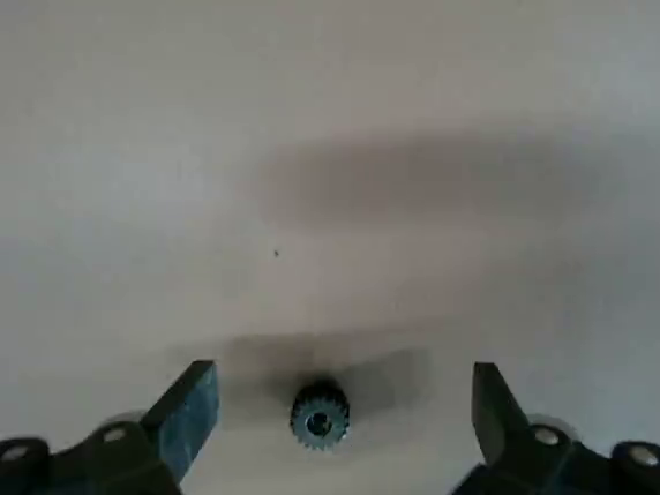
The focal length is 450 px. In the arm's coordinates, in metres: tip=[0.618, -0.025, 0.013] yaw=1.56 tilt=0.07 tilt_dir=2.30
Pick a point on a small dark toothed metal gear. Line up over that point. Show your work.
Small dark toothed metal gear: pixel (319, 419)
Where the gripper would land: (348, 354)
Error right in the image ≈ -0.011 m
Error up in the image ≈ -0.022 m
Image right, in the arm's axes = (cos(yaw), sin(yaw)) = (cos(1.56), sin(1.56)) = (0.011, 1.000)
Image up, in the arm's axes = (-sin(yaw), cos(yaw)) = (-1.000, 0.011)
Move = error right * image right + error up * image up = -0.011 * (0.011, 1.000) + (-0.022) * (-1.000, 0.011) = (0.022, -0.011) m
New position = tip + move = (0.618, -0.025) + (0.022, -0.011) = (0.640, -0.036) m
Length of the move = sqrt(0.022^2 + (-0.011)^2) = 0.025 m
Lined up before moving (within 0.02 m)? 0.025 >= 0.02, so no
